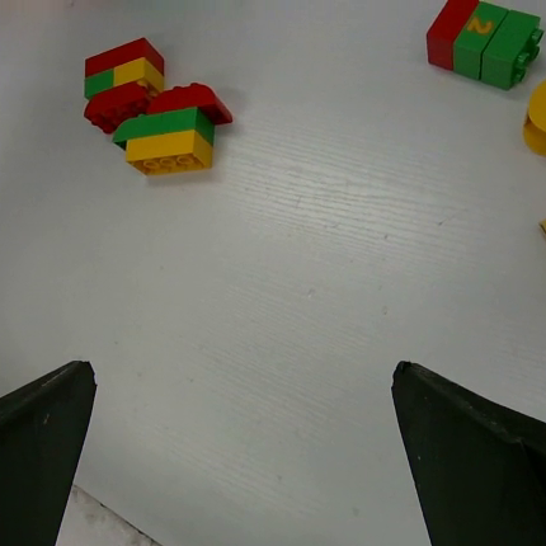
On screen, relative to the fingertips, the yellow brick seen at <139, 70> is higher.
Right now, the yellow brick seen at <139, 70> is 35.2 cm from the gripper tips.
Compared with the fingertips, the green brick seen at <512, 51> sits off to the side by 16.2 cm right.
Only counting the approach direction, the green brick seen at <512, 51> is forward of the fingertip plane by 22.8 cm.
